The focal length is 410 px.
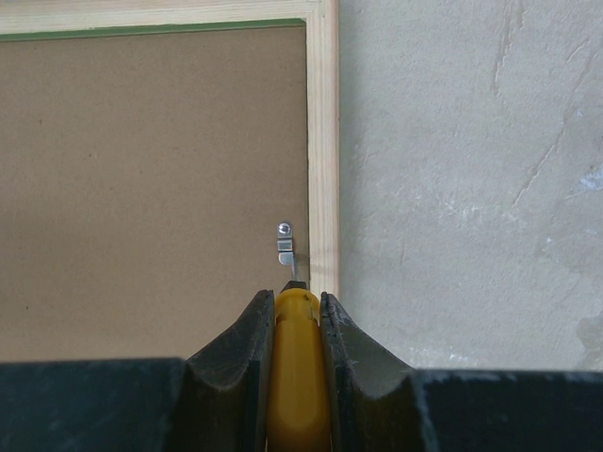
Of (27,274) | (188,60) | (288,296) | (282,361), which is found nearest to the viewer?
(282,361)

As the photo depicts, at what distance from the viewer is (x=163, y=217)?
22.0 cm

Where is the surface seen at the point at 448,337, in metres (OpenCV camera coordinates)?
(0.082, 0.062, 0.224)

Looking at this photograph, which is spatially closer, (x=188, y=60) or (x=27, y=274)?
(x=188, y=60)

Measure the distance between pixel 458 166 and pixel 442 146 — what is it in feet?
0.04

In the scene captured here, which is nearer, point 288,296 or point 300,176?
point 288,296

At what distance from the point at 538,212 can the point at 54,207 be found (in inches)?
10.21

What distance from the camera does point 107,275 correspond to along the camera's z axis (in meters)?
0.23

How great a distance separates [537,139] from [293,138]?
0.12 meters

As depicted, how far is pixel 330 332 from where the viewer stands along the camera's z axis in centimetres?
10.1

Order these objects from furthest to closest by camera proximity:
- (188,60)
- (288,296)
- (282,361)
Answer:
(188,60) > (288,296) > (282,361)

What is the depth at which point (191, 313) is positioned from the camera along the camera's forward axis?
227 mm

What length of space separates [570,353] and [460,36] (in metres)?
0.18

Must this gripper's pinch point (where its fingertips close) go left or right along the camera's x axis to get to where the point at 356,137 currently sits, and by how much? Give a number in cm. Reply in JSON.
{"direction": "right", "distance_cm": 2.9}

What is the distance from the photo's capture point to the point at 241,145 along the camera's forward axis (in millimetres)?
211

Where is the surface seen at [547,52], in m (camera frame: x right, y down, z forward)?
(0.119, -0.084, 0.196)

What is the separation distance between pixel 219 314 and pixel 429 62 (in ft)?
0.56

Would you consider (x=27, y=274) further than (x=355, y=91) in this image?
Yes

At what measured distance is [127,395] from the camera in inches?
1.28

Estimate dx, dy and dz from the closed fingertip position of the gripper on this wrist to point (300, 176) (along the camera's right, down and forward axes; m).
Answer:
(0.000, -0.053, 0.062)

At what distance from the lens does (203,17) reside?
19.6 centimetres

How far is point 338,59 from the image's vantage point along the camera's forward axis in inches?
7.60

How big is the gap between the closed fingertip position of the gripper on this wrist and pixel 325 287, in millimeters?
65

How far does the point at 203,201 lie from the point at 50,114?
0.308ft

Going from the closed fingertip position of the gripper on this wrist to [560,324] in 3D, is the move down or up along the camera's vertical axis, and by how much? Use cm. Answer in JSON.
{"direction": "down", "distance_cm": 2.5}

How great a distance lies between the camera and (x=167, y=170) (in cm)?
21.6

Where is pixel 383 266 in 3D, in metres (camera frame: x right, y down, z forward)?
(0.045, 0.022, 0.221)
